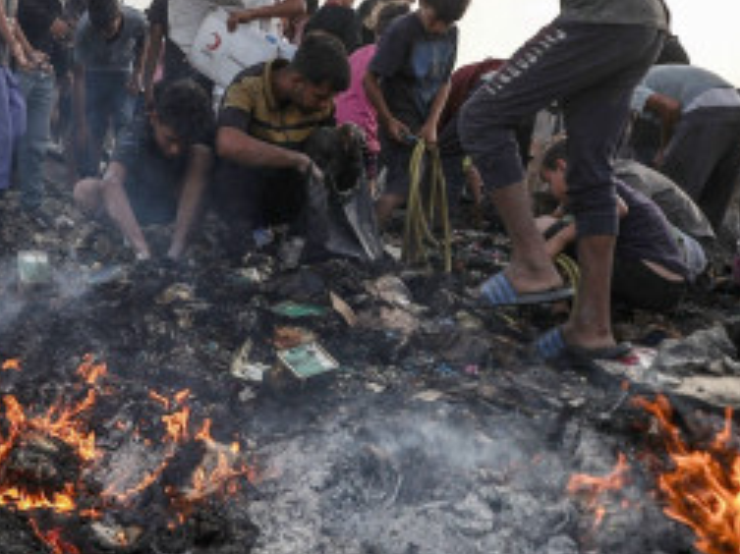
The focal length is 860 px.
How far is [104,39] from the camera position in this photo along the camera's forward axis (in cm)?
737

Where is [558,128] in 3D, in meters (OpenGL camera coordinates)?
(1.99, 1.65, -9.95)

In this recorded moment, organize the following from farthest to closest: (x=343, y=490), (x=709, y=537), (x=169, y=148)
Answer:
(x=169, y=148) → (x=343, y=490) → (x=709, y=537)

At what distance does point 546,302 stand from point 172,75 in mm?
4069

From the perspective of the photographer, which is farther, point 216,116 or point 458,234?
point 458,234

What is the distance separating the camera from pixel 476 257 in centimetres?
637

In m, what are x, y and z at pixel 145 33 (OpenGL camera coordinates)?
(-2.09, 2.26, -7.68)

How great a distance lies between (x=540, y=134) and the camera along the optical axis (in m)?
9.18

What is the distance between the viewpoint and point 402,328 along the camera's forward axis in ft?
15.5

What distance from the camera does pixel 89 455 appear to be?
12.3ft

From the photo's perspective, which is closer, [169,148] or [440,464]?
[440,464]

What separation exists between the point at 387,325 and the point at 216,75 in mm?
2961

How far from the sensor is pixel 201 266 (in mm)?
5414

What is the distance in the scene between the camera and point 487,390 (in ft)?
12.8

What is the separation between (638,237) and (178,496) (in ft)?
10.2

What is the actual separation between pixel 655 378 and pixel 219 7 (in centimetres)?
464

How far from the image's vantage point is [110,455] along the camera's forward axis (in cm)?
375

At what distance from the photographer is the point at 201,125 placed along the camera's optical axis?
553 cm

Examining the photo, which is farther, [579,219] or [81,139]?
[81,139]

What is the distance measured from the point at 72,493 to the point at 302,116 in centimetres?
293

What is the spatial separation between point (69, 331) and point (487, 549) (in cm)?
268

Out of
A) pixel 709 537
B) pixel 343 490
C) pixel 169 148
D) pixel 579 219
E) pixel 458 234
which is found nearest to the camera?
pixel 709 537

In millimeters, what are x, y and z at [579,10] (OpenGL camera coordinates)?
(853, 1135, -3843)
